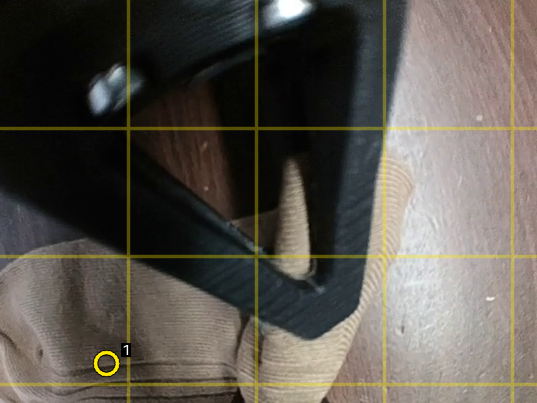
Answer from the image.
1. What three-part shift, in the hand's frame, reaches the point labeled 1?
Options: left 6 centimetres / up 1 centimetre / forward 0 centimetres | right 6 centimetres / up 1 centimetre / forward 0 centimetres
left 6 centimetres / up 1 centimetre / forward 0 centimetres
